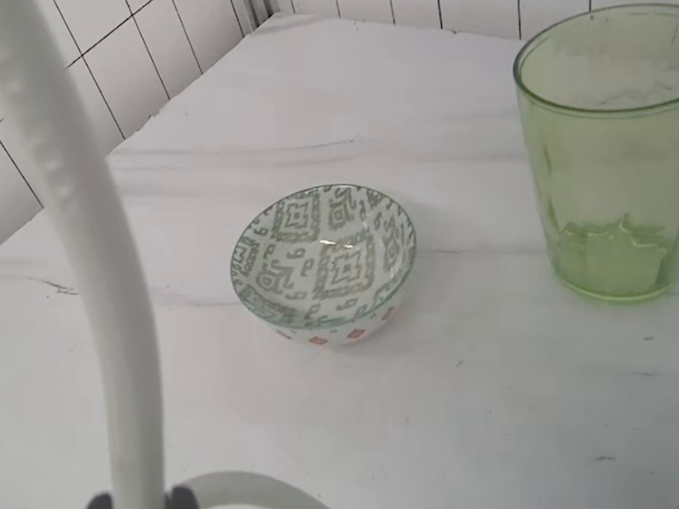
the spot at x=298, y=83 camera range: 653 mm
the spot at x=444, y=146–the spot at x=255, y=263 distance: 199 mm
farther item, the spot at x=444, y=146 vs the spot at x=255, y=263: the spot at x=444, y=146
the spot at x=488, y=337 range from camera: 412 mm
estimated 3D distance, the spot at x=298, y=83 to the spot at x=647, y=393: 411 mm
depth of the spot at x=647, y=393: 378 mm
